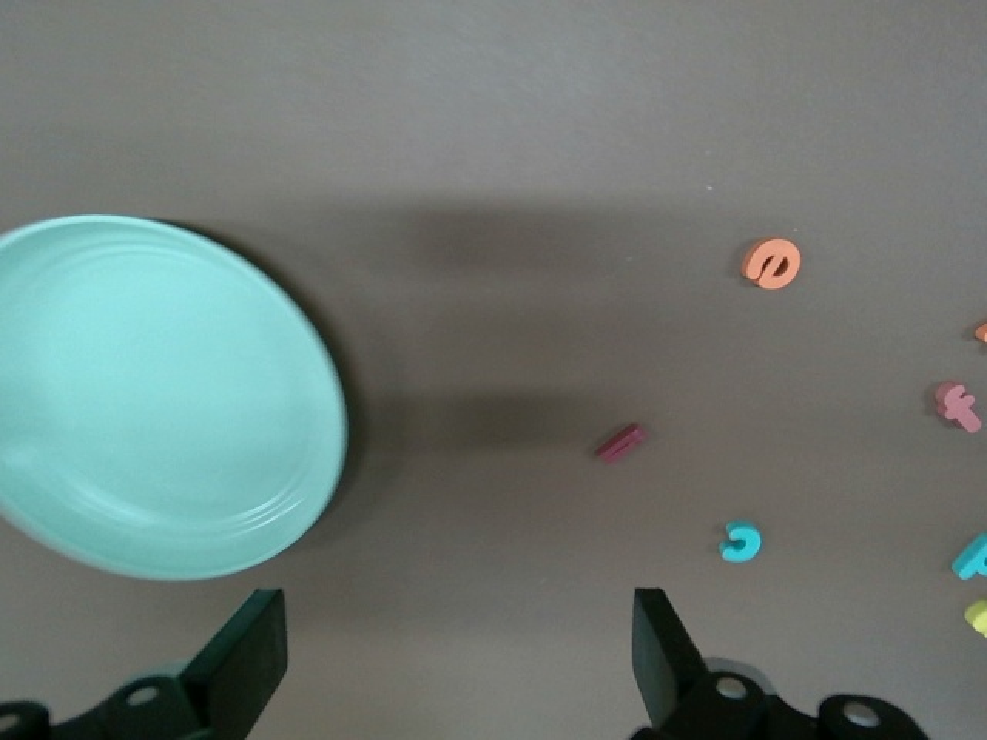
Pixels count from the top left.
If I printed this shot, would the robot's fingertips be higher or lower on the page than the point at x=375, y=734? higher
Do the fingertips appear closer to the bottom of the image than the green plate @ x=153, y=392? yes
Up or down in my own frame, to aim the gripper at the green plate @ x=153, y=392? up
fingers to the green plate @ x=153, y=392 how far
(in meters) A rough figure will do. 0.23 meters
